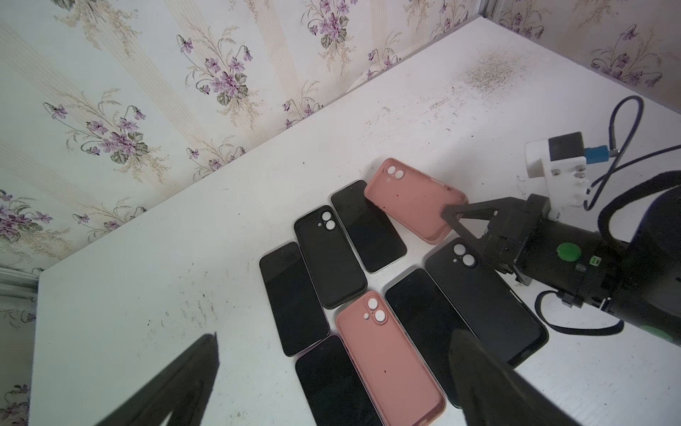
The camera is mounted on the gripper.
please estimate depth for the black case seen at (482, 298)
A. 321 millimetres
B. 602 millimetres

A

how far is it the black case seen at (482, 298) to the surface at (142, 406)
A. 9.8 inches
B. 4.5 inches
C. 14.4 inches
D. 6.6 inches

C

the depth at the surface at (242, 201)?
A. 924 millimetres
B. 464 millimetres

B

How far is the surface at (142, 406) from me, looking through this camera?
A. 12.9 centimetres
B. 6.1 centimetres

B

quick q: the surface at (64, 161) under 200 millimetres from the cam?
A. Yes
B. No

B

